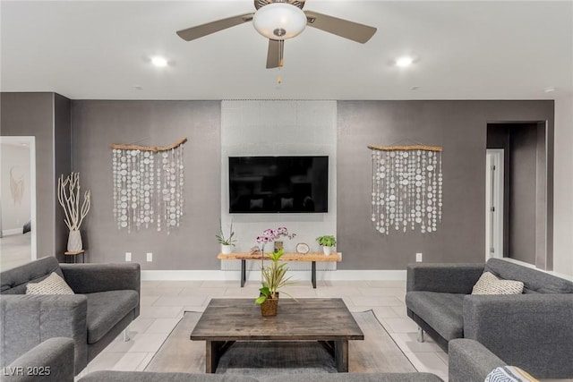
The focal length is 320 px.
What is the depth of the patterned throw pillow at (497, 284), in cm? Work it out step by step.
Edge pixels: (473, 286), (524, 285)
Real span ~ 38.0 cm
Apparent span = sqrt((524 - 473)**2 + (286 - 285)**2) = 51 px
Depth = focal length * real span / apparent span = 320 * 38.0 / 51 = 238.4 cm
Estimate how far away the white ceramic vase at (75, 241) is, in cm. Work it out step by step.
Edge pixels: (73, 230), (75, 253)
Real span ~ 31.6 cm
Apparent span = sqrt((75 - 73)**2 + (253 - 230)**2) = 23 px
Depth = focal length * real span / apparent span = 320 * 31.6 / 23 = 439.7 cm
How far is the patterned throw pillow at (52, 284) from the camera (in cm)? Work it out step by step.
Edge pixels: (25, 292), (74, 293)
Real span ~ 35.9 cm
Apparent span = sqrt((74 - 25)**2 + (293 - 292)**2) = 49 px
Depth = focal length * real span / apparent span = 320 * 35.9 / 49 = 234.4 cm
